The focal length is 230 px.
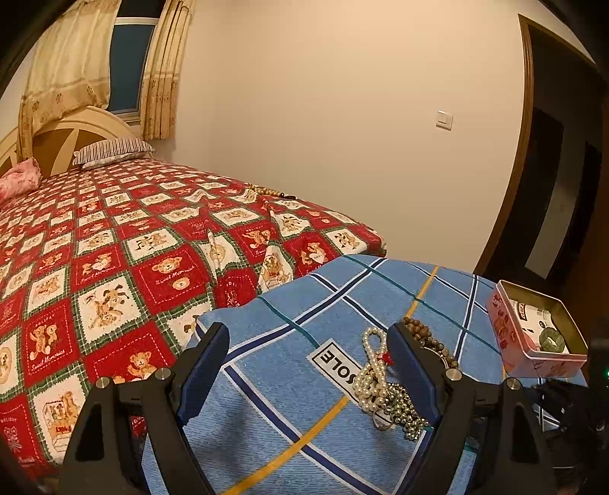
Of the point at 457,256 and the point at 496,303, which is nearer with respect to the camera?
the point at 496,303

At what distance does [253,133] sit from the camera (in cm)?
161.4

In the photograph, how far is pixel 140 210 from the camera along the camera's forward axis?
436mm

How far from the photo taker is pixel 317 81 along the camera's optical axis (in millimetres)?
1190

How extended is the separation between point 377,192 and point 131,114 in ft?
6.48

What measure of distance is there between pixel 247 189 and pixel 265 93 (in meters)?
1.35

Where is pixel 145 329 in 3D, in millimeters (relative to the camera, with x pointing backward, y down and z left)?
(-183, 64, 158)

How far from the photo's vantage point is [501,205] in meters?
0.92

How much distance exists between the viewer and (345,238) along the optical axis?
441 mm

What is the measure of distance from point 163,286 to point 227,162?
196.9 centimetres

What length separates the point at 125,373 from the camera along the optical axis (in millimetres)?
141

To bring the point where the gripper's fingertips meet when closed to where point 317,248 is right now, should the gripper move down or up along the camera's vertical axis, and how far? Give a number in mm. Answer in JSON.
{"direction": "up", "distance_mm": 59}

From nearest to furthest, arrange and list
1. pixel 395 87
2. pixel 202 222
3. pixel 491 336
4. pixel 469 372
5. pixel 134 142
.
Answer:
pixel 469 372 < pixel 491 336 < pixel 202 222 < pixel 395 87 < pixel 134 142

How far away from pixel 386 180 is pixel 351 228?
920 mm

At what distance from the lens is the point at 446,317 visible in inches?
10.22

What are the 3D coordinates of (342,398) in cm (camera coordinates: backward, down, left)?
(-16.0, 10.6, -2.8)

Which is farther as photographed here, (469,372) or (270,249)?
(270,249)

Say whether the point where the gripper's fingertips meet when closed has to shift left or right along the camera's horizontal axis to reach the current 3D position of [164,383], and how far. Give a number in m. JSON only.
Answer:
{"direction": "left", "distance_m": 0.049}

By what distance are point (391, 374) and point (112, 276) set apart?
1.085 ft

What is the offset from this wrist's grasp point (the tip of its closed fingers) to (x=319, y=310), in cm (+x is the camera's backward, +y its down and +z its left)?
(-10.4, 1.3, -1.3)

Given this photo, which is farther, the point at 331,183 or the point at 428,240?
the point at 331,183

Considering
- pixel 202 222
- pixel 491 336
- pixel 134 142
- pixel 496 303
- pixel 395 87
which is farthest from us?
pixel 134 142

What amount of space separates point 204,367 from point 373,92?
1.48m

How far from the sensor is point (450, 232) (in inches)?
45.30

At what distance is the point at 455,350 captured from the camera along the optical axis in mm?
217

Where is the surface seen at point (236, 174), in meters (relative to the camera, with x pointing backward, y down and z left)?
(-1.869, -0.772, 0.612)

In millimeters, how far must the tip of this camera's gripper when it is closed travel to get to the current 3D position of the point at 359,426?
95
